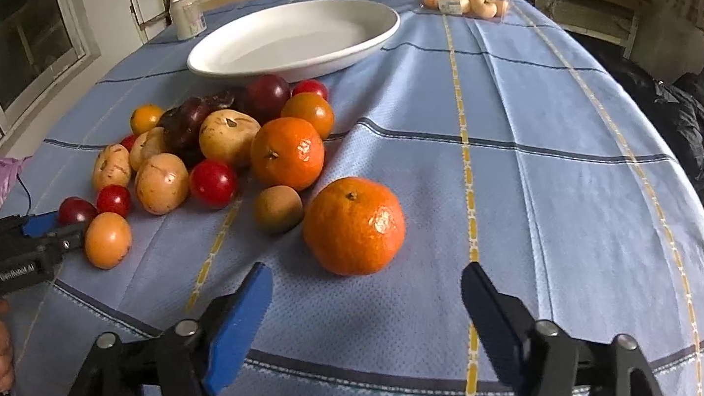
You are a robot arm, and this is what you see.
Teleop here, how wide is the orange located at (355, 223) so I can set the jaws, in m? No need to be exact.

0.05 m

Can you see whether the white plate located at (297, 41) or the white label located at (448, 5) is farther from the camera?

the white label

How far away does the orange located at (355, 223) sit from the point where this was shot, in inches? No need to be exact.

5 in

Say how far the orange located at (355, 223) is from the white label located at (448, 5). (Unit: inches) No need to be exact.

18 in

